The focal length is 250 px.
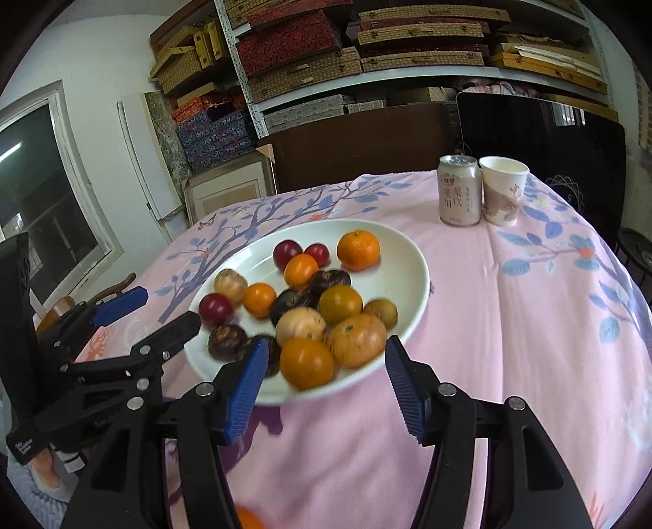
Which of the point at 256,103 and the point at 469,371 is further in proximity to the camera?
the point at 256,103

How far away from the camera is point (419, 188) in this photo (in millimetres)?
427

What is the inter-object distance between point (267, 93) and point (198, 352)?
3.872ft

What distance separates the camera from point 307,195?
519 millimetres

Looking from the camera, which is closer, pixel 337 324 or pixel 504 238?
pixel 337 324

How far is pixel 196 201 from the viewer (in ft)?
4.25

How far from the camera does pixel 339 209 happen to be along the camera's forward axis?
0.43 metres

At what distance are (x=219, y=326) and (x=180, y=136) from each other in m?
1.59

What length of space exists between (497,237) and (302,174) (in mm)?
1012

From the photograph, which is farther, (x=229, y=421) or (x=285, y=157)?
(x=285, y=157)

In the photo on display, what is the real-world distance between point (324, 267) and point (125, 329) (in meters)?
0.34

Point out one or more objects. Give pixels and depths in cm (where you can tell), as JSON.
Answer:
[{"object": "olive-orange fruit", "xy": [340, 304], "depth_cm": 20.2}, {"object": "loose orange", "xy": [249, 519]}]

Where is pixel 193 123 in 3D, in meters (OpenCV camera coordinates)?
(-0.808, -0.933, 1.151)

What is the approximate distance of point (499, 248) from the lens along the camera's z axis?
24.8 centimetres

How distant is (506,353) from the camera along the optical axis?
0.510 feet

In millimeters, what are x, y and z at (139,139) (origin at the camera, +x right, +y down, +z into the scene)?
(-1072, -788, 964)

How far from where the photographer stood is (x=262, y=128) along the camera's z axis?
1.07 metres

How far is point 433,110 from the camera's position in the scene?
2.592 ft
